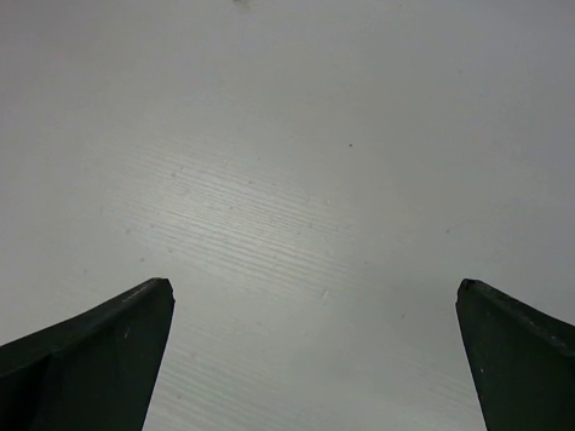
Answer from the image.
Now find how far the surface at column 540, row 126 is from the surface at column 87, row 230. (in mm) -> 345 mm
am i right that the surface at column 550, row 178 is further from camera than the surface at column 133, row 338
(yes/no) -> Yes
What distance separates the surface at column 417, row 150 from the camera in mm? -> 353 mm
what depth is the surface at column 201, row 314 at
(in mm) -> 317 mm
